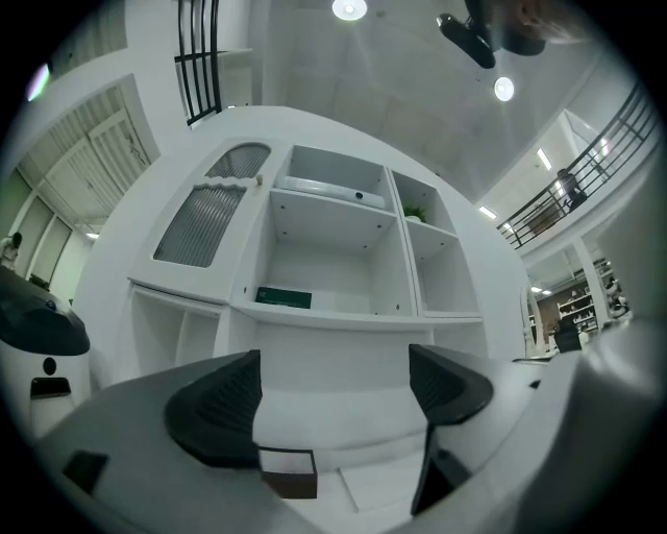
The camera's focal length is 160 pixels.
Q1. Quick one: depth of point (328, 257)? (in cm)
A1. about 61.5 cm

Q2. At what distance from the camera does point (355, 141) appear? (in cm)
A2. about 124.8 cm

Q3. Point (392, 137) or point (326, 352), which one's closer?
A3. point (326, 352)

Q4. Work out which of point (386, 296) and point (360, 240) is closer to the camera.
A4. point (386, 296)

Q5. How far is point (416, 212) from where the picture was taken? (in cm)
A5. about 58.7 cm

